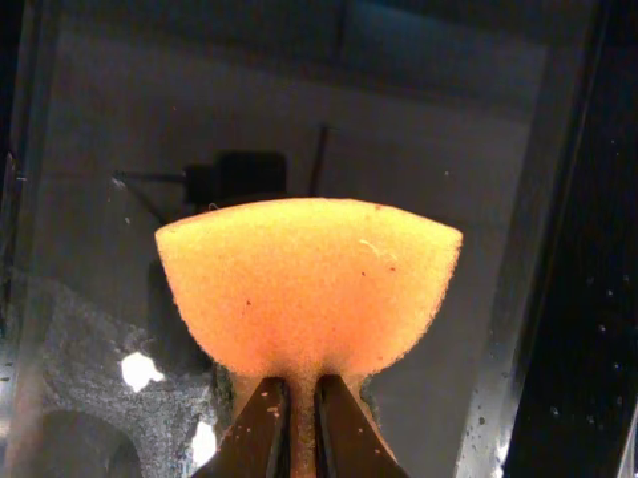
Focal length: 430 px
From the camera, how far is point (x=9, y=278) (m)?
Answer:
0.12 m
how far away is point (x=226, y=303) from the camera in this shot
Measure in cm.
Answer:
9 cm
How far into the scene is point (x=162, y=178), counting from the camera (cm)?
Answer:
12 cm
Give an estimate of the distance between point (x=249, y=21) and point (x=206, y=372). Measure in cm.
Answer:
11 cm
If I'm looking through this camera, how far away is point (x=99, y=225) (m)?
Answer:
0.12 m
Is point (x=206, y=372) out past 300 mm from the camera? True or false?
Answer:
False
